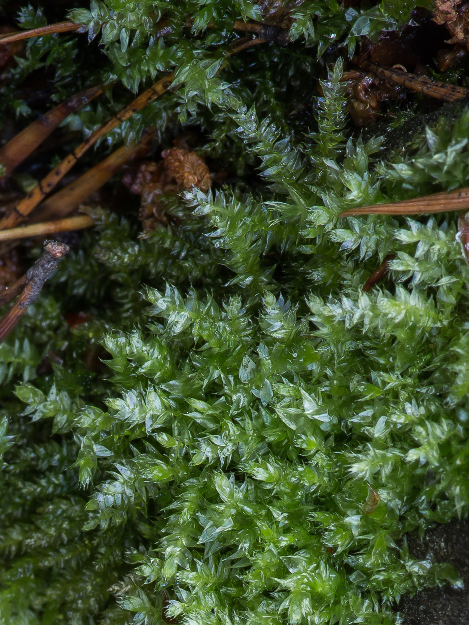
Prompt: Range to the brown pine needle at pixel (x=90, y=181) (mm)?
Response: Around 52 millimeters

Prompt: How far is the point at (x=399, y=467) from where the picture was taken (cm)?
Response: Around 4 centimeters

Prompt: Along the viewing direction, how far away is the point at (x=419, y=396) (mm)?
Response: Around 40 millimeters

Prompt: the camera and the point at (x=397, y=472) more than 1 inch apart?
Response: Yes

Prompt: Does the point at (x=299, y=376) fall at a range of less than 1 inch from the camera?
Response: No

